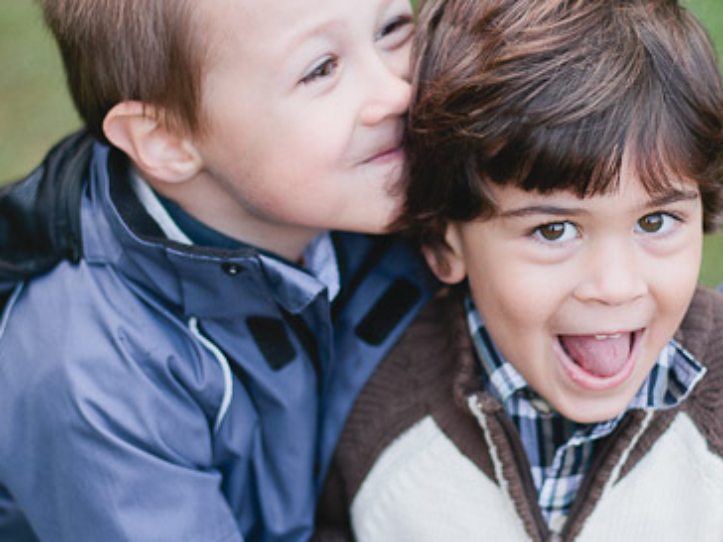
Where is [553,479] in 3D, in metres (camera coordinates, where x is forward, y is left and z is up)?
(1.98, -0.30, -0.32)

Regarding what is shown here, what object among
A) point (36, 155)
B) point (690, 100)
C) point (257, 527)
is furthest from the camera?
point (36, 155)

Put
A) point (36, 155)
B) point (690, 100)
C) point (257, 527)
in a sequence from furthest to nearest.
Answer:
point (36, 155)
point (257, 527)
point (690, 100)

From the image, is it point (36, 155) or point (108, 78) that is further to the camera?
point (36, 155)

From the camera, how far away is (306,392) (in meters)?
2.08

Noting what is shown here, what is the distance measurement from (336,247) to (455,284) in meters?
0.24

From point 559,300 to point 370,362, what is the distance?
0.41 metres

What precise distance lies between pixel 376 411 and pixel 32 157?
2.68 meters

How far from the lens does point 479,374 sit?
1997 millimetres

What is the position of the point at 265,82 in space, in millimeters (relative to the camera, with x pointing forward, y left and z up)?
(1939, 142, 279)

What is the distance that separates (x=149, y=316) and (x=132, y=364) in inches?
3.6

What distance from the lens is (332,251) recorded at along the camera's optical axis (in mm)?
2190

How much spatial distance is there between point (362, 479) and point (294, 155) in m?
0.53

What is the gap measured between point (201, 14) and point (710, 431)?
3.24 feet

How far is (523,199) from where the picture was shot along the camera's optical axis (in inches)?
70.5

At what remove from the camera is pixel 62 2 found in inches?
82.6

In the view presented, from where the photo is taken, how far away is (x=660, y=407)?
1892 millimetres

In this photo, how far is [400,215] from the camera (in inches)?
78.5

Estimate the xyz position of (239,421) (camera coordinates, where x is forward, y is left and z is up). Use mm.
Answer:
(2041, 192, -238)

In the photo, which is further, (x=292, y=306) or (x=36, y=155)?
(x=36, y=155)

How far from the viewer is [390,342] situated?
2.12 metres

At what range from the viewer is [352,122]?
1942mm
